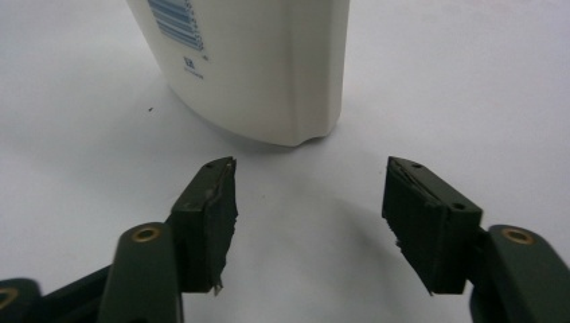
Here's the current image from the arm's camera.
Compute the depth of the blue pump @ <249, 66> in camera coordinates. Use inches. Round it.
Around 4 in.
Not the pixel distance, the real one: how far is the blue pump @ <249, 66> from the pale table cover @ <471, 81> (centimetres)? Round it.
Close to 13 cm.
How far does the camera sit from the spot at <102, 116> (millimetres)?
It's 154 mm away.
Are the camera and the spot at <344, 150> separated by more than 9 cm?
Yes.
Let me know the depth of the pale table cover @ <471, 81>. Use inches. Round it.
The camera is 6 in from the pale table cover @ <471, 81>.
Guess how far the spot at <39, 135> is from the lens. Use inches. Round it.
The depth is 6 in.
